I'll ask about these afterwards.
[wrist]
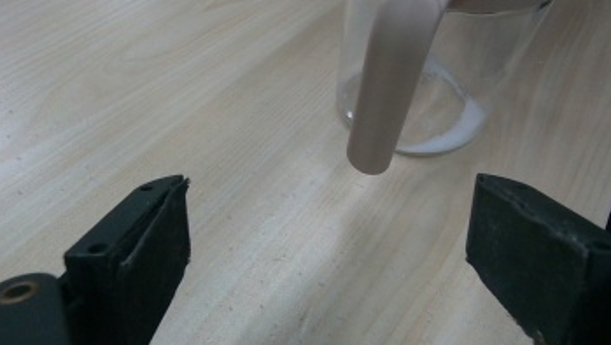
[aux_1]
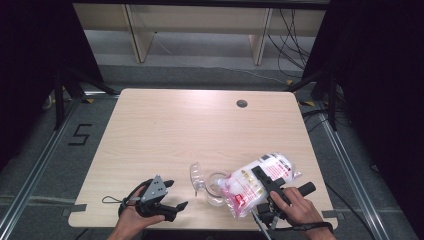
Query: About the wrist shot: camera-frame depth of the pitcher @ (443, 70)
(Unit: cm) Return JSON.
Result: {"estimate_cm": 14.8}
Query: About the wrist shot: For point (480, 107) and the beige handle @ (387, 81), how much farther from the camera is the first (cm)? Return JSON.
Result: {"estimate_cm": 5.4}
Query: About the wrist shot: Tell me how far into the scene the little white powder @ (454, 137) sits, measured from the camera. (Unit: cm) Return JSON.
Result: {"estimate_cm": 18.2}
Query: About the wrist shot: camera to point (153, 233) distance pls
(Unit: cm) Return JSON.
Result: {"estimate_cm": 7.5}
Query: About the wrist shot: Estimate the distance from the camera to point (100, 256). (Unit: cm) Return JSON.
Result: {"estimate_cm": 6.2}
